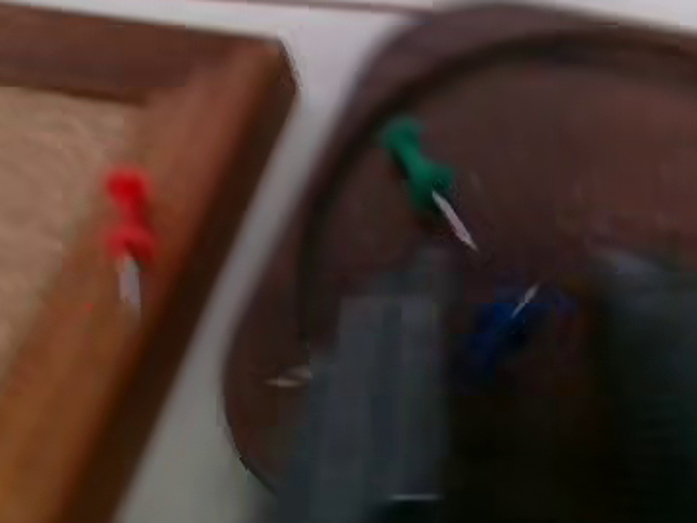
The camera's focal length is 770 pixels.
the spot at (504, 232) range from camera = 116 mm
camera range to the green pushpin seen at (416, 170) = 122 mm
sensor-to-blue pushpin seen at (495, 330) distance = 107 mm
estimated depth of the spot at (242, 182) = 131 mm
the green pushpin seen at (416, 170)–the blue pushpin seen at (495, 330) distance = 30 mm
